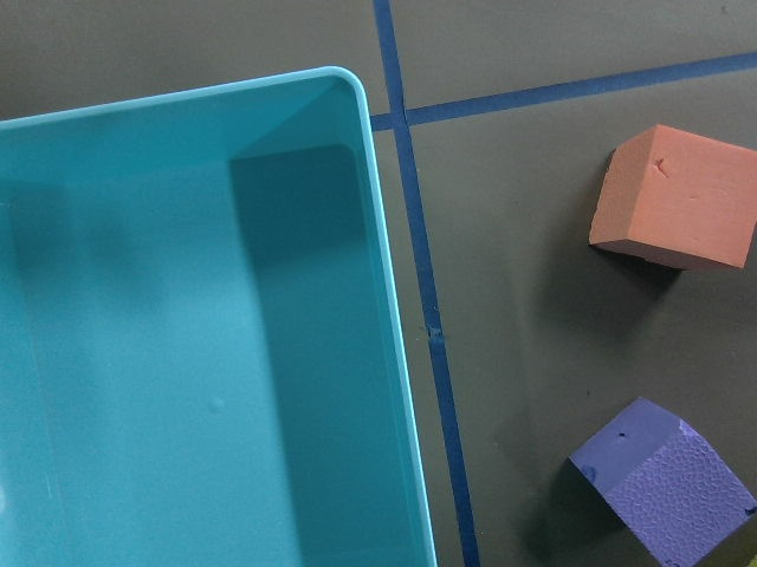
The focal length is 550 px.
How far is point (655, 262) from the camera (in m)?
0.334
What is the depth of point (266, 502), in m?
0.350
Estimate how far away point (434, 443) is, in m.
0.348
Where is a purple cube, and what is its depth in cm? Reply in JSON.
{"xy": [662, 477], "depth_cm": 28.8}
